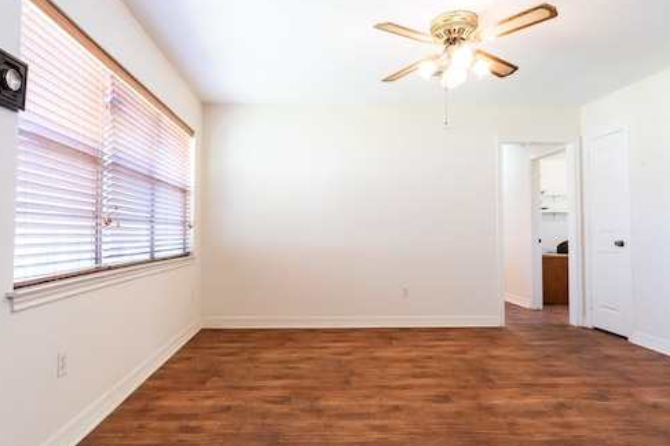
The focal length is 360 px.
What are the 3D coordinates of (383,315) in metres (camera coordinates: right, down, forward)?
(0.53, 1.03, 4.06)

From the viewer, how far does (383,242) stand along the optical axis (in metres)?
4.09

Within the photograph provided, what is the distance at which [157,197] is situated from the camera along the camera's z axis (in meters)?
2.90

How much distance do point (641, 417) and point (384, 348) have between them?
1748mm

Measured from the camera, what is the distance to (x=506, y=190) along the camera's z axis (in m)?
5.66

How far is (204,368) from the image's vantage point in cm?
277

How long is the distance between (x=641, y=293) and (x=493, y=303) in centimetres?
129

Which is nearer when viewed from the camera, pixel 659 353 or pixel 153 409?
pixel 153 409

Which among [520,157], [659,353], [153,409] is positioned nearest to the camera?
[153,409]

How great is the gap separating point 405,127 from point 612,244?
8.06ft

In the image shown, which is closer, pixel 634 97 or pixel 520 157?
pixel 634 97

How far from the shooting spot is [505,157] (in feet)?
18.5

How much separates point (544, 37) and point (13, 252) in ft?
11.1

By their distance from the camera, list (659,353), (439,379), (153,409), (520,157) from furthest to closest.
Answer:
(520,157) > (659,353) > (439,379) > (153,409)

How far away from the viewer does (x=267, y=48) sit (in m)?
2.75

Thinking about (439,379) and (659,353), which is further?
(659,353)

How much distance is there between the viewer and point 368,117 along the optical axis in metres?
4.09

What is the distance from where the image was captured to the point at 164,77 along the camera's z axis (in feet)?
9.42

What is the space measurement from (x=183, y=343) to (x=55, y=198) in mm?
2073

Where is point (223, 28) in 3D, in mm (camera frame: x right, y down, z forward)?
(-775, -1346, 2455)

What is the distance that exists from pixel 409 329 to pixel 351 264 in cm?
93

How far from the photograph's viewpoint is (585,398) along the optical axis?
237 centimetres

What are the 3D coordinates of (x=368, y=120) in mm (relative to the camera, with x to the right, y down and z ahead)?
(363, -1161, 4086)
